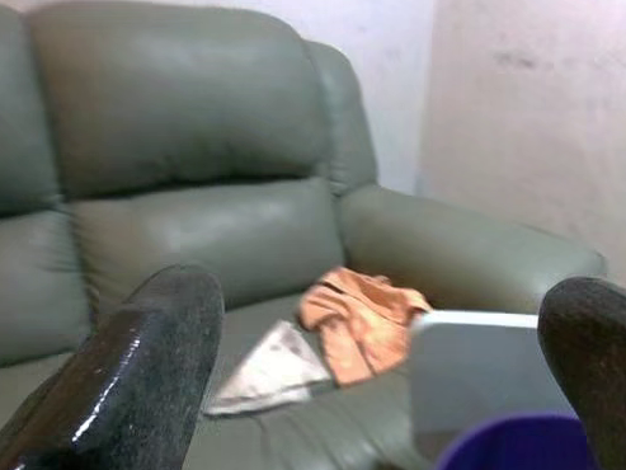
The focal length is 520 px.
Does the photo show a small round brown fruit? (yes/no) no
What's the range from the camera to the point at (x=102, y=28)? approx. 36.4 in
